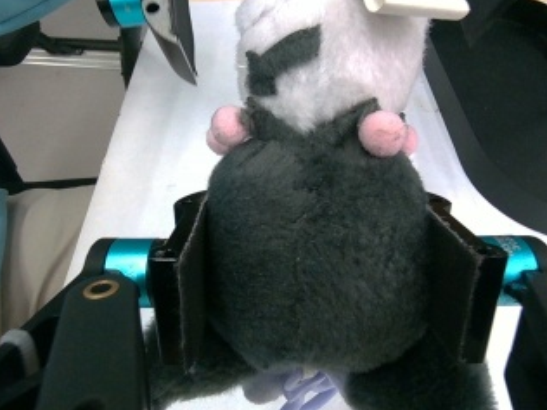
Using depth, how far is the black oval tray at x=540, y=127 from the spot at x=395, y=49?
Around 349 mm.
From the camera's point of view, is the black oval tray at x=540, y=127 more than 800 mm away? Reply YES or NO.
NO
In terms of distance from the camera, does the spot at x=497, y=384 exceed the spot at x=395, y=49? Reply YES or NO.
YES
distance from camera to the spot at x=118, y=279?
Approximately 65 mm.
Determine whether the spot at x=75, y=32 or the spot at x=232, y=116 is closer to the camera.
The spot at x=232, y=116 is the nearer one.
